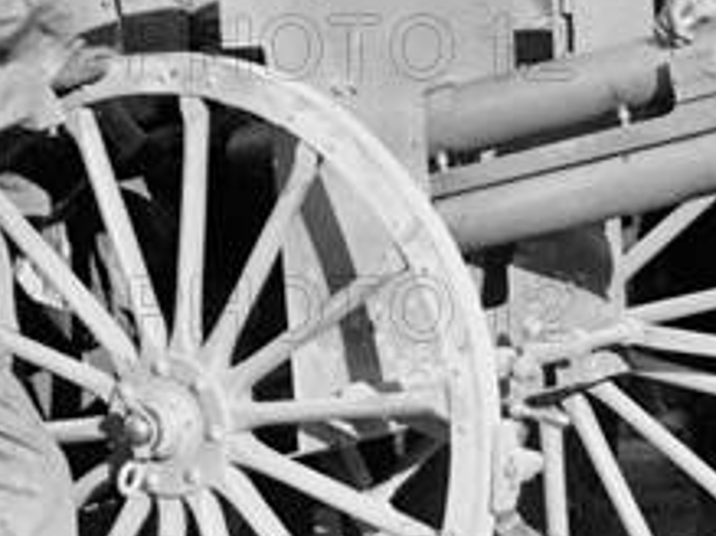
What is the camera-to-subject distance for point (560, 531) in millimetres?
6128

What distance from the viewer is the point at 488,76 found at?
5541mm

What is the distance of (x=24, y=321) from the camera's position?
230 inches

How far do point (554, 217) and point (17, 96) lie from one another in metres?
1.15

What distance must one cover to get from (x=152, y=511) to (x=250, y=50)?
3.13 feet

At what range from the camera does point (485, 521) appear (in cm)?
489

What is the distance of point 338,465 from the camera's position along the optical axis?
581 centimetres

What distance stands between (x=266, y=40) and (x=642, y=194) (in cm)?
79

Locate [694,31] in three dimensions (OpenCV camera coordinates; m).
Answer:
(0.65, -0.46, 5.40)

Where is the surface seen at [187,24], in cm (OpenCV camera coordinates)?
(-37, -53, 618)

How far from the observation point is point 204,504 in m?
5.10

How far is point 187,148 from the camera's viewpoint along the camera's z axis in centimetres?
510

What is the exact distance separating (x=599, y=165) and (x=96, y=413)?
116 centimetres

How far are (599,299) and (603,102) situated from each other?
0.72 meters

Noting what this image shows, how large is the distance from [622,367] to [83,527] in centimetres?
121

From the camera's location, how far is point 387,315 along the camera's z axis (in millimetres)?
5074

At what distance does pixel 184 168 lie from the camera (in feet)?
17.0

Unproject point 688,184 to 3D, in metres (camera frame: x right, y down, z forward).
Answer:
(0.63, -0.16, 5.39)
